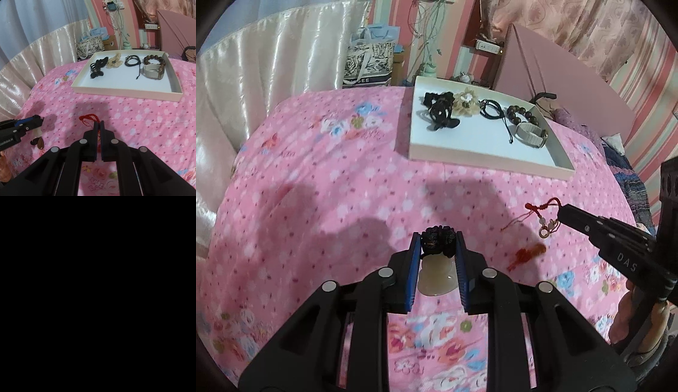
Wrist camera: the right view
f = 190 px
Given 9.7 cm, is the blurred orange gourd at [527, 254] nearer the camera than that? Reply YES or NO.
NO

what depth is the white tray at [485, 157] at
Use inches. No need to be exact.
10 in, roughly.

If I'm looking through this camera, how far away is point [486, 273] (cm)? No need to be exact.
7 cm or so.

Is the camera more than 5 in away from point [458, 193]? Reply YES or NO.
YES

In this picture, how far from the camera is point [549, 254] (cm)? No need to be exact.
Its depth is about 22 cm.

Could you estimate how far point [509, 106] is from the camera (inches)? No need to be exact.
Depth: 16 in.

